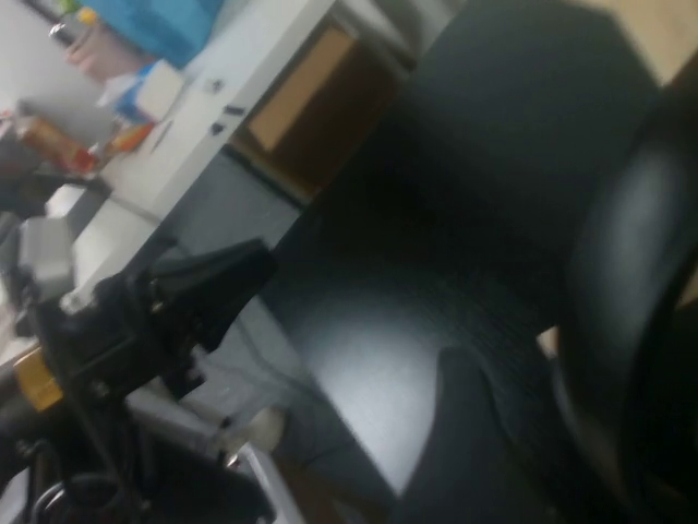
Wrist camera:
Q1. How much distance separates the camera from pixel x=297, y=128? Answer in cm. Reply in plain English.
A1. Pixel x=297, y=128 appears at a camera distance of 140.6 cm.

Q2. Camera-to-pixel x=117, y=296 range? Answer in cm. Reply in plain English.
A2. Pixel x=117, y=296 has a depth from the camera of 38.7 cm.

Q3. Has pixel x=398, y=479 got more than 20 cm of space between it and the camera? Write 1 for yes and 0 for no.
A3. 1

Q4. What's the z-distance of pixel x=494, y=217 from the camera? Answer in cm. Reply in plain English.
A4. The range from the camera to pixel x=494, y=217 is 53.7 cm.

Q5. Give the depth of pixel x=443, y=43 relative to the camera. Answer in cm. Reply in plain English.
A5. The camera is separated from pixel x=443, y=43 by 76.5 cm.

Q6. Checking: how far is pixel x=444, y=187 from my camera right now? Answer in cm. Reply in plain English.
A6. The depth at pixel x=444, y=187 is 60.7 cm.

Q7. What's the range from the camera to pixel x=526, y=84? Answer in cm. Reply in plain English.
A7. The camera sees pixel x=526, y=84 at a depth of 60.8 cm.

